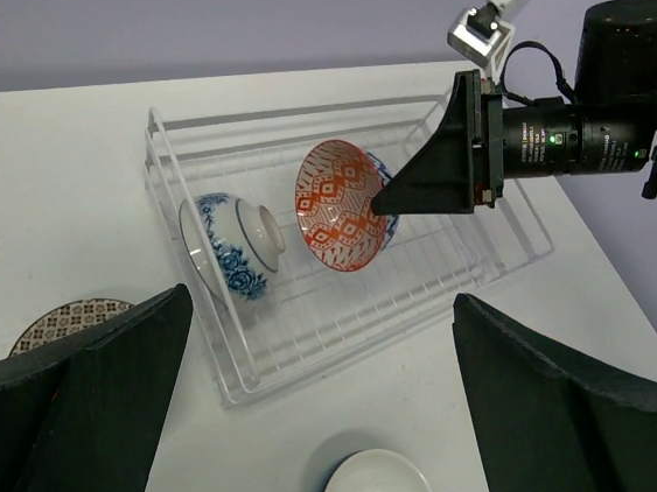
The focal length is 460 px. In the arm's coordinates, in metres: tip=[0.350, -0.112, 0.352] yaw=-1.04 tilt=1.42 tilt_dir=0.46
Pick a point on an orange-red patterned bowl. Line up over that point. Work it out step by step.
Orange-red patterned bowl: pixel (339, 180)
Going straight down, the gripper lands at: (185, 433)
Gap right in the image ≈ 0.078 m
Gap up in the image ≈ 0.198 m
Image right, in the arm's axes = (cos(yaw), sin(yaw)) = (cos(-1.04), sin(-1.04)) = (0.506, -0.862)
Image up, in the arm's axes = (-sin(yaw), cos(yaw)) = (0.862, 0.506)
Move = gap right · image right + gap up · image up = 0.078 · (0.506, -0.862) + 0.198 · (0.862, 0.506) = (0.210, 0.033) m
New position = tip + move = (0.350, -0.112) + (0.210, 0.033) = (0.560, -0.079) m
Length of the move = √(0.210² + 0.033²) = 0.213 m
Lined up already (within 0.02 m)? 0.213 ≥ 0.02, so no
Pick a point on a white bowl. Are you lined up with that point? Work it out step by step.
White bowl: pixel (376, 487)
Going straight down, the gripper lands at: (185, 433)
Gap right in the image ≈ 0.184 m
Gap up in the image ≈ -0.041 m
Image right, in the arm's axes = (cos(yaw), sin(yaw)) = (cos(-1.04), sin(-1.04)) = (0.506, -0.862)
Image up, in the arm's axes = (-sin(yaw), cos(yaw)) = (0.862, 0.506)
Move = gap right · image right + gap up · image up = 0.184 · (0.506, -0.862) + (-0.041) · (0.862, 0.506) = (0.058, -0.179) m
New position = tip + move = (0.350, -0.112) + (0.058, -0.179) = (0.408, -0.291) m
Length of the move = √(0.058² + (-0.179)²) = 0.188 m
Lined up (within 0.02 m)? 0.188 ≥ 0.02, so no
